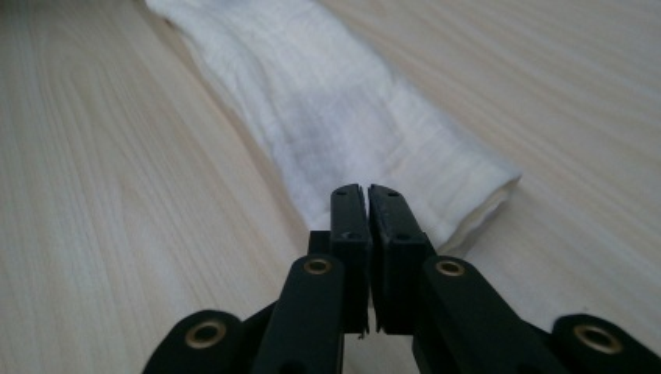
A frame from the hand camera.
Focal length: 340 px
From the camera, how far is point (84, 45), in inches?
8.5 inches
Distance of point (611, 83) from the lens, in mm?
157 millimetres
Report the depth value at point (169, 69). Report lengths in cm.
19.5 centimetres
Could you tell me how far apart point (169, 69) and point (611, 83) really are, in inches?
9.0 inches
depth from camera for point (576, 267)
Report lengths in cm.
12.0 centimetres
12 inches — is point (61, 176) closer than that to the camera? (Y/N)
Y
